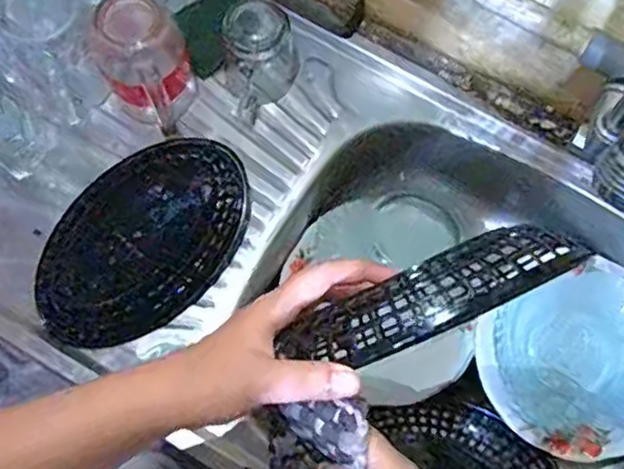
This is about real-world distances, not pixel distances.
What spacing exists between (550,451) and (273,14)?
49.9 centimetres

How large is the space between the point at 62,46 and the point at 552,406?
57.9 centimetres

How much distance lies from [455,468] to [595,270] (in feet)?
0.846

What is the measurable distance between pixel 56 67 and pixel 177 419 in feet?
1.192

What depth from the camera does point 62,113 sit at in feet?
2.088

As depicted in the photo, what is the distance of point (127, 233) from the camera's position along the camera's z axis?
23.03 inches

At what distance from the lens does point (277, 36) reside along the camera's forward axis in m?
0.628

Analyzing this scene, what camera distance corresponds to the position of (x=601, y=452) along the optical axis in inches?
25.69

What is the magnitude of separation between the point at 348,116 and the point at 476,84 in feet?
0.440

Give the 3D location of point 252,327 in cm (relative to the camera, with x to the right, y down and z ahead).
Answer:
(-3.4, 5.3, 38.5)

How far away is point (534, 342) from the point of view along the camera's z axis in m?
0.698

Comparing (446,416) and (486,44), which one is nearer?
(486,44)

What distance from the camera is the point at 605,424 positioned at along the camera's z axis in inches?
26.41

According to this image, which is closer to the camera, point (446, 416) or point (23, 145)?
point (23, 145)

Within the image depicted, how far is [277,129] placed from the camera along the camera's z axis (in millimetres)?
677

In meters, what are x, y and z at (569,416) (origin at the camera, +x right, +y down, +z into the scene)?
(0.262, 0.185, 0.672)

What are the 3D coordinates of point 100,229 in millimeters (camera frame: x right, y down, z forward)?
(-184, -5, 584)

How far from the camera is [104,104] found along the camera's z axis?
2.163ft

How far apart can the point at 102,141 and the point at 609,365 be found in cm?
57.5

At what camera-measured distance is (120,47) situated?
57.8 cm
